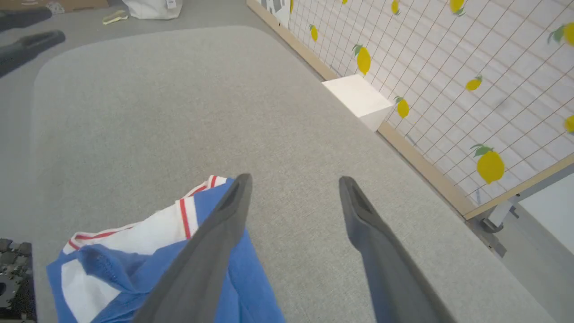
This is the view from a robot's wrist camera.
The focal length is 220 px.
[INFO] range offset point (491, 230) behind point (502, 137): 11.2 centimeters
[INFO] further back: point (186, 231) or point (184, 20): Point (184, 20)
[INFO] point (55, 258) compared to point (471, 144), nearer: Point (55, 258)
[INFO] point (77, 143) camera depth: 30.3 centimeters
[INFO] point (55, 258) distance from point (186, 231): 14.6 centimeters
